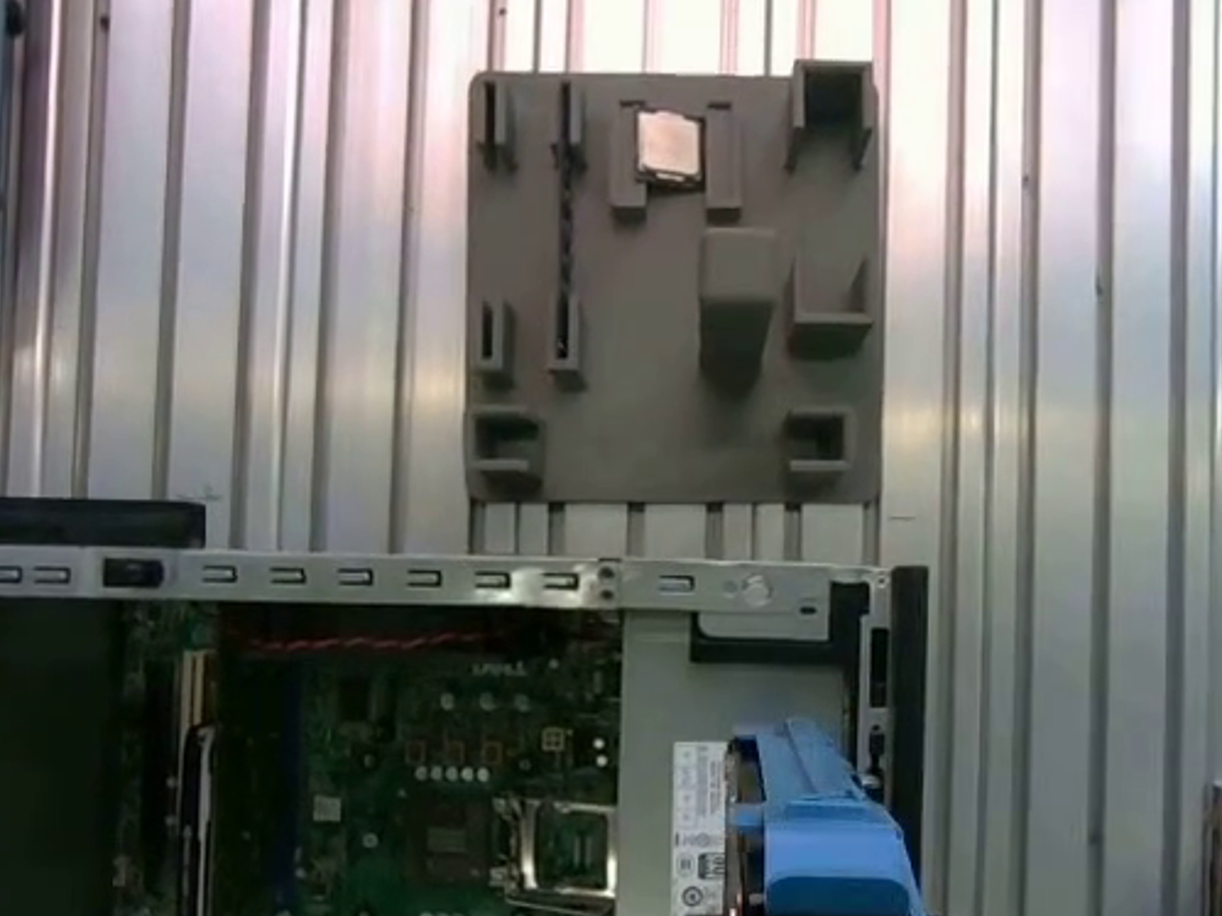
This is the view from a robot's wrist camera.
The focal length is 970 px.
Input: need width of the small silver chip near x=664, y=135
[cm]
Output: Looks like 3.2 cm.
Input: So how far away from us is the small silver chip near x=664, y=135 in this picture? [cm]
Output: That's 48.0 cm.
